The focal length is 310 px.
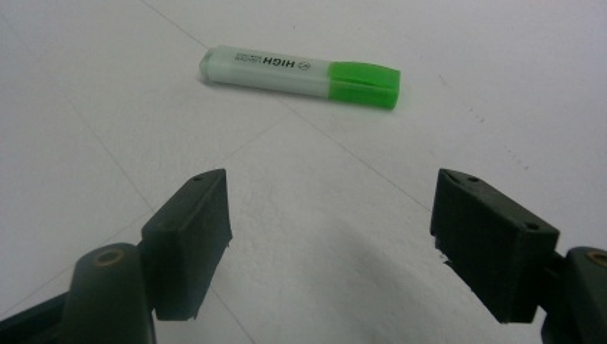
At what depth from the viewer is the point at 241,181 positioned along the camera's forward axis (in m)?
0.158

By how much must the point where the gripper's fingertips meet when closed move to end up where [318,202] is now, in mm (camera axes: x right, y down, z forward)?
(-1, 8, 37)

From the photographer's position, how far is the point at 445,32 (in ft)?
0.740

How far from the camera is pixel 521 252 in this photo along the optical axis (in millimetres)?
66

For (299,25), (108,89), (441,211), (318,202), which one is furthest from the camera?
(299,25)

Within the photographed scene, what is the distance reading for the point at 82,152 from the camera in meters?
0.170

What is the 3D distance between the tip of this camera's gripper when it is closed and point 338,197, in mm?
40

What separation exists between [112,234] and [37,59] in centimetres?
16.4

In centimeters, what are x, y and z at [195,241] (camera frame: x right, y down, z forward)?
(-2.5, 1.6, 7.2)

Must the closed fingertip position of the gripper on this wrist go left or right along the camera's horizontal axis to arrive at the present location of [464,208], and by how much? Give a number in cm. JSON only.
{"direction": "right", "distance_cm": 3.4}

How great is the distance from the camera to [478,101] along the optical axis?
0.610ft

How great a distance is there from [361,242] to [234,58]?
0.132 meters

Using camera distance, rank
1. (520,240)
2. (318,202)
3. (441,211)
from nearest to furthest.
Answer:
(520,240)
(441,211)
(318,202)

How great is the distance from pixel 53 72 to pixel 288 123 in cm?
16.8

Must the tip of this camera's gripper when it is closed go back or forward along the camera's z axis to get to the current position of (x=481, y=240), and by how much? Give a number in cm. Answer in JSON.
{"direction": "back", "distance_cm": 3.6}

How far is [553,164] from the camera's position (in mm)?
159

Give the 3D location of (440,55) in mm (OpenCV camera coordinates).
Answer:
(94, -79, 211)

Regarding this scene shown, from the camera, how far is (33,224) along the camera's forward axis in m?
0.147

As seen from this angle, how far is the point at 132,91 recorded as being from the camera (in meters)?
0.197

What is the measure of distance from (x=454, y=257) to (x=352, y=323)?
0.052m

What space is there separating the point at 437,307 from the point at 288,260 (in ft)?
0.206

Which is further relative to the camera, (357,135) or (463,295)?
(357,135)

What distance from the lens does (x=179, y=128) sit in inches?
7.01

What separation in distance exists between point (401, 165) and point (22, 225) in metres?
0.187

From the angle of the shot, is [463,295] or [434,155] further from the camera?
[434,155]

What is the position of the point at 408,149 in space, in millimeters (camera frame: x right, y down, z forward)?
(57, -12, 167)

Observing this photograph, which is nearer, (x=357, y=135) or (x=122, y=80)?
(x=357, y=135)
